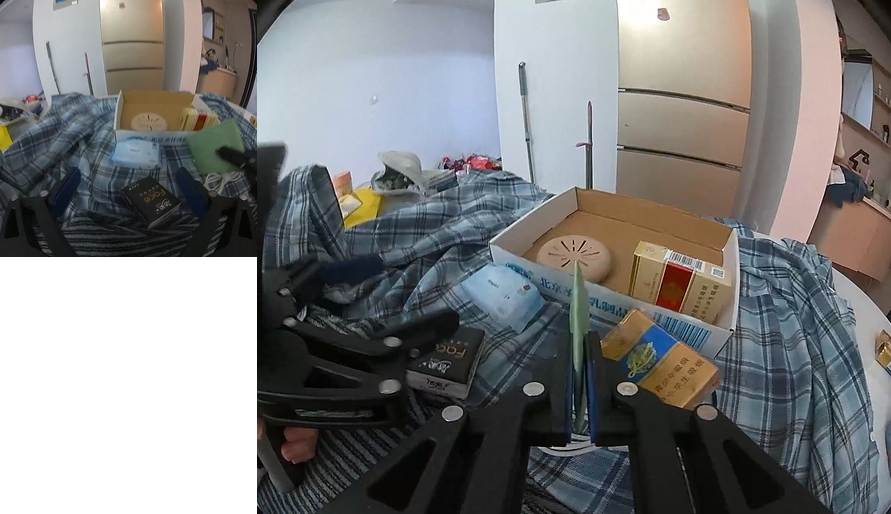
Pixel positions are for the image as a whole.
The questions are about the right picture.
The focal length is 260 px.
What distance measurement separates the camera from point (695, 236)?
12.70 inches

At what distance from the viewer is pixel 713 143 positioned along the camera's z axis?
0.832 meters

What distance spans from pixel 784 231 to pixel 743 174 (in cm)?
49.7

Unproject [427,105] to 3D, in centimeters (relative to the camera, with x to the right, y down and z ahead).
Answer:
(-158.2, -168.4, 215.4)

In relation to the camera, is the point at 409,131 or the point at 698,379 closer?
the point at 698,379

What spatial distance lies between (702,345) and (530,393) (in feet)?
0.541

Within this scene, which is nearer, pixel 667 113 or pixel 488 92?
pixel 667 113

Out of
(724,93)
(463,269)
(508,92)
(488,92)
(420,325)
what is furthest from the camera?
(488,92)

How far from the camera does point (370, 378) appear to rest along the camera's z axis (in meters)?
0.072

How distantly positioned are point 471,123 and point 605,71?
224.2cm

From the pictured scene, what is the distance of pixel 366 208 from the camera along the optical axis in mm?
343

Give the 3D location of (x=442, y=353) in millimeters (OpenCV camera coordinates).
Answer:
(-93, 67, 156)

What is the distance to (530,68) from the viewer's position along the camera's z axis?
1.327 meters

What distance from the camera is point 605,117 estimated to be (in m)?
1.388

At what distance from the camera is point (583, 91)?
1328 mm

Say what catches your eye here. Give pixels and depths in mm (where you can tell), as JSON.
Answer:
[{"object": "blue-gold pack", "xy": [660, 361], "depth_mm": 142}, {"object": "thin green cloth", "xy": [578, 302]}, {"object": "cardboard box", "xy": [617, 306], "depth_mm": 207}]

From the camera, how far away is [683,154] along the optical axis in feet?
2.982

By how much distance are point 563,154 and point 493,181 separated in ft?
4.215
